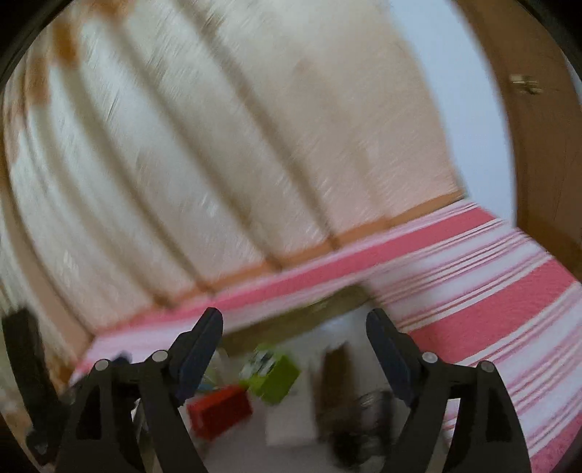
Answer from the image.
Is the red brick located at column 220, row 405 less than 7 cm out from the lens? Reply YES or NO. NO
Is the tray located at column 291, row 320 less than 40 cm out from the lens? Reply YES or NO. YES
Is the green football block located at column 276, row 374 less than 8.1 cm out from the lens? Reply YES or NO. NO
Is the point at column 319, row 305 less than 40 cm out from the lens? Reply YES or NO. YES
